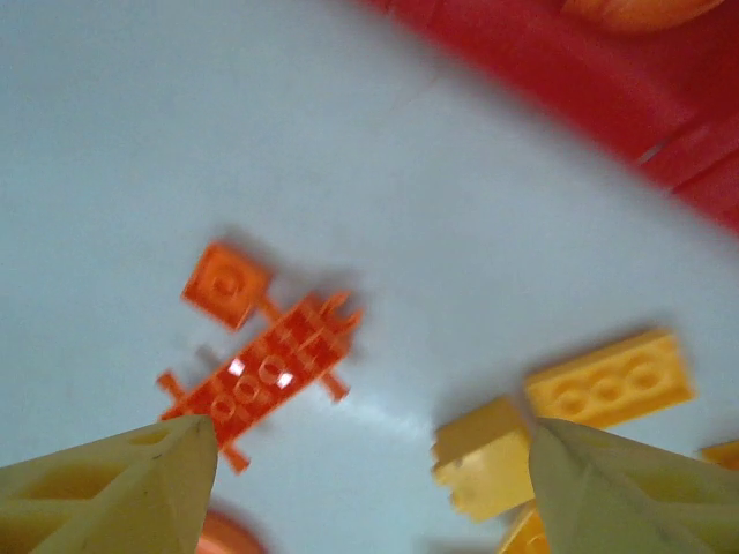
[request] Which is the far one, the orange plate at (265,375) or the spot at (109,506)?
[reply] orange plate at (265,375)
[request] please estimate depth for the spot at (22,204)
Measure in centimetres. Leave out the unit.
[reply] 22.8
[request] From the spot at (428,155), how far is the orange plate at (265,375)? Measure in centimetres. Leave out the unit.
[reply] 12.2
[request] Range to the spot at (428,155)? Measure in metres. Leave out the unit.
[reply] 0.198
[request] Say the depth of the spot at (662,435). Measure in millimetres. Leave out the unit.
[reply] 209
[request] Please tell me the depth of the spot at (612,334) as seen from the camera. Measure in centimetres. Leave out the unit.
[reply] 20.3
